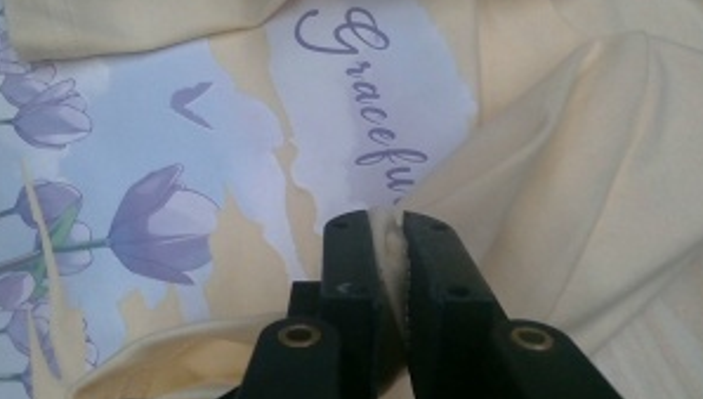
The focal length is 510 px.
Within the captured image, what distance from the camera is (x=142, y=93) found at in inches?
6.74

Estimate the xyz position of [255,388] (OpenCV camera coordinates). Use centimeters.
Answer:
(-1.1, 2.3, 6.1)

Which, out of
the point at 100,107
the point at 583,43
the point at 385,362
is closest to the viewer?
the point at 385,362

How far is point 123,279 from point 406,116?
105 mm

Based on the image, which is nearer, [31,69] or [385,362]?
[385,362]

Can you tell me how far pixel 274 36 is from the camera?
184 millimetres

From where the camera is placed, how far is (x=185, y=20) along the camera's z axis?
0.596ft

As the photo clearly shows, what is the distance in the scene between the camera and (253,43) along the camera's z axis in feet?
0.597

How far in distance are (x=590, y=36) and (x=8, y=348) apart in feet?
0.723

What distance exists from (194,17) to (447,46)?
0.091 metres

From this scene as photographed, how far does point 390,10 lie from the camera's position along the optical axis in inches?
7.54

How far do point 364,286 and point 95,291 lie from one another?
0.103 metres

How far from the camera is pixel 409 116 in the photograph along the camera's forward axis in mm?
177

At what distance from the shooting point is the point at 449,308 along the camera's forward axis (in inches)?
2.98

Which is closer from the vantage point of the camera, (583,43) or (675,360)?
(675,360)

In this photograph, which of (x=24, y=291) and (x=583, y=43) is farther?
(x=583, y=43)

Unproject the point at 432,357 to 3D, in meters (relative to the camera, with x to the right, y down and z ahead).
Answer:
(0.012, 0.024, 0.078)

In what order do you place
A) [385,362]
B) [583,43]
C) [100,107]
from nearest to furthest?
[385,362] → [100,107] → [583,43]

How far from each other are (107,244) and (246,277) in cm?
4.4

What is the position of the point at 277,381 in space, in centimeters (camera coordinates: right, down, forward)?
(-0.9, 2.2, 6.2)

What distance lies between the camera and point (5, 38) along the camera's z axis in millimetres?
174

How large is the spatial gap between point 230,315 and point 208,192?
4.0 cm

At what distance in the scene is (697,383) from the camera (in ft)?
0.514
